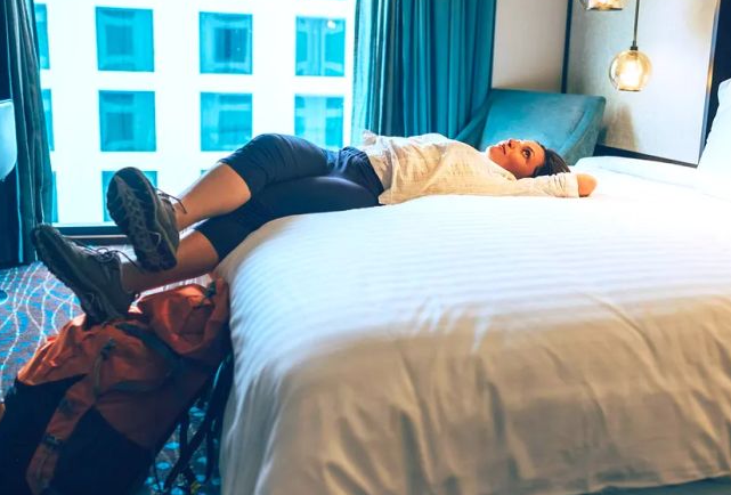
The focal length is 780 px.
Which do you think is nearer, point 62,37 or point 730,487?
point 730,487

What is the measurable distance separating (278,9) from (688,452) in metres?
3.97

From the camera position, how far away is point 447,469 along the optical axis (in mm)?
1150

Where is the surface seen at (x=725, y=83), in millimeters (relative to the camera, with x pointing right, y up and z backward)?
(1274, 579, -2779)

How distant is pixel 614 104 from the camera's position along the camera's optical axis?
3.82 m

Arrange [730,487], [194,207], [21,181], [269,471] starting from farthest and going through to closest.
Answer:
[21,181], [194,207], [730,487], [269,471]

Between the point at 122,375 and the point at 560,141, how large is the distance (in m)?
2.67

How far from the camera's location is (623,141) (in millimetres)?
3730

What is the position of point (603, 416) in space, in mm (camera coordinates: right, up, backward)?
(369, -262, -1212)

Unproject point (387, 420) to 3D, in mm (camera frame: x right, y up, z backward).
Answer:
(31, -249, -1126)

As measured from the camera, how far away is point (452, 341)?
1201 mm

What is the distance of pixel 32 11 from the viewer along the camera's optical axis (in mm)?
3570

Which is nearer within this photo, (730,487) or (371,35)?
(730,487)

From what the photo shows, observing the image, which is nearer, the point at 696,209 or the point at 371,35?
the point at 696,209

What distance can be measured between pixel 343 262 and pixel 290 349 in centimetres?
35

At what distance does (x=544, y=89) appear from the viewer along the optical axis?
4398mm

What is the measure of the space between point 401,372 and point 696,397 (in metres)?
0.49

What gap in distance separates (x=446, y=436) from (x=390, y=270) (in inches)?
15.0

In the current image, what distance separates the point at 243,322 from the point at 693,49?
2541 mm

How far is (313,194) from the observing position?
222 centimetres

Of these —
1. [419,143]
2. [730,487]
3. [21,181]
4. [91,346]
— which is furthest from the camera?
[21,181]

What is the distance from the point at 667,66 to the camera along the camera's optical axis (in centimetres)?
337

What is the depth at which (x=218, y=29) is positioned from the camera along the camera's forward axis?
4.69m
